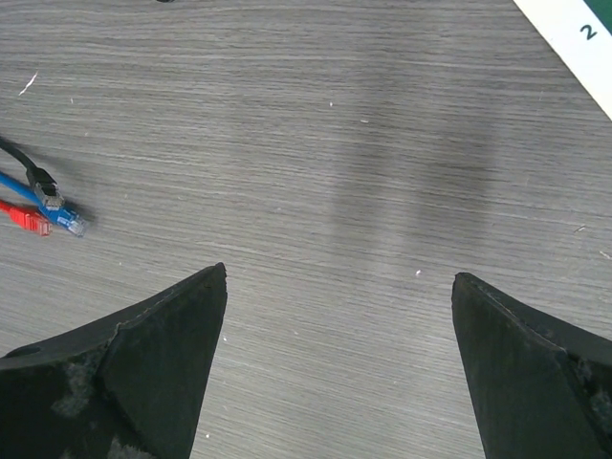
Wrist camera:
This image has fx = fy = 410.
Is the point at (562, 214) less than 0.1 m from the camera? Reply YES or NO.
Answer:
NO
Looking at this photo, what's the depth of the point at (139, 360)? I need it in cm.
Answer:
That's 9.2 cm.
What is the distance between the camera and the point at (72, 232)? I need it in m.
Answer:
Roughly 0.323 m from the viewpoint.
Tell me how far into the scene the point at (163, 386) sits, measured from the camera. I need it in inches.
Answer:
Close to 4.1 in.
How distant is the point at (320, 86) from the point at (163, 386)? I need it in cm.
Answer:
It's about 18.3 cm.
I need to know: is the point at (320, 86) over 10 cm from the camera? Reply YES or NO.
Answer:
YES
